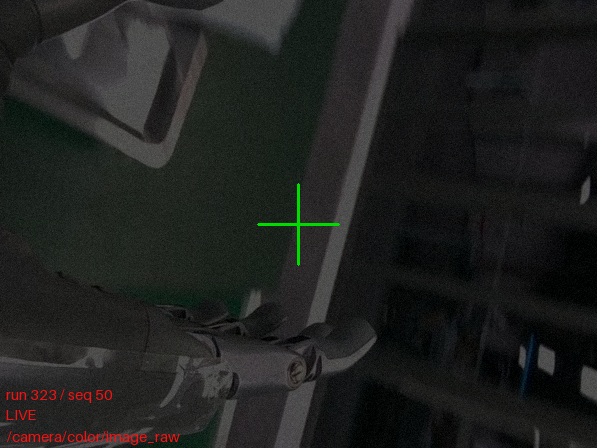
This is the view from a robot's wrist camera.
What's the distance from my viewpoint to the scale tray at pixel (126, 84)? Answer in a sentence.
In camera coordinates, the scale tray at pixel (126, 84) has a depth of 26 cm.
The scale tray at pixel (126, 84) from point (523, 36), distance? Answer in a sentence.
Measured point to point, the scale tray at pixel (126, 84) and point (523, 36) are 290 cm apart.
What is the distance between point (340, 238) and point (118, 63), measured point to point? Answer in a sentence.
As the crow flies, point (340, 238) to point (118, 63) is 227 cm.
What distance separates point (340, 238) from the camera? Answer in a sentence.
Along the camera's viewing axis, point (340, 238) is 249 cm out.
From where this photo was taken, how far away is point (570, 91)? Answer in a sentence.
The distance from the camera to point (570, 91) comes out to 246 cm.
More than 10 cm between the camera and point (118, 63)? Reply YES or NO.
YES.
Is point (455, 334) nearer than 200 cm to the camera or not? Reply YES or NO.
NO.
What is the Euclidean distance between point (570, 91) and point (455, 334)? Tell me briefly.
Straight-line distance, point (570, 91) to point (455, 334): 158 cm.
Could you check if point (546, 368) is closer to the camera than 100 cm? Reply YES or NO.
NO.
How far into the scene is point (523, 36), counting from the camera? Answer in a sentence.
The distance from the camera to point (523, 36) is 253 cm.
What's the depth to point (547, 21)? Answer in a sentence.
The estimated depth of point (547, 21) from the camera is 242 cm.
